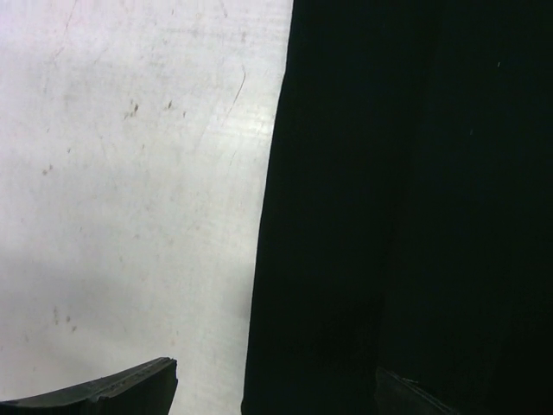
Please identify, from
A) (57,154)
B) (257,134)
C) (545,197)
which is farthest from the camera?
(57,154)

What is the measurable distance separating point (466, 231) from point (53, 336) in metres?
0.248

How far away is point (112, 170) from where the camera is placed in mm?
193

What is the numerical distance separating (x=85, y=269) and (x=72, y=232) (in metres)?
0.024

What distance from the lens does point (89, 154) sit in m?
0.197

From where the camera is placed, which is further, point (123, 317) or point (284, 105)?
point (123, 317)

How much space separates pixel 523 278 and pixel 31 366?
29.0 cm

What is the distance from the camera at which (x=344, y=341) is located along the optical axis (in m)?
0.153

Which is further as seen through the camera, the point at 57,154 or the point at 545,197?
the point at 57,154

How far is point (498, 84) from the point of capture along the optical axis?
0.131 m

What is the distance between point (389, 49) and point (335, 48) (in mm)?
22

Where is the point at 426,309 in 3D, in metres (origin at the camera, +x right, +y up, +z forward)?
(0.063, -0.043, 0.141)

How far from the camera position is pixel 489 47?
130mm

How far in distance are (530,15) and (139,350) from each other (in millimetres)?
246

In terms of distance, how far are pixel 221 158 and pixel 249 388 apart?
119 millimetres

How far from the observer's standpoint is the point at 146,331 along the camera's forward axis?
196mm

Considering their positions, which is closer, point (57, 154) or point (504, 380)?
point (504, 380)

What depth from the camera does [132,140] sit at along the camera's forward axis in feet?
0.615

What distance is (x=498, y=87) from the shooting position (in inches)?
5.15

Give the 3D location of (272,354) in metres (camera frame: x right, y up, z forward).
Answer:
(-0.001, -0.072, 0.166)

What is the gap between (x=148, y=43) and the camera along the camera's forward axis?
0.180m

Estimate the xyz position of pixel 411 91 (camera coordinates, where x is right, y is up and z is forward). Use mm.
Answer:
(56, 47, 137)

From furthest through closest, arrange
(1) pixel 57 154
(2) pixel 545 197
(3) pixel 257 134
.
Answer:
(1) pixel 57 154
(3) pixel 257 134
(2) pixel 545 197
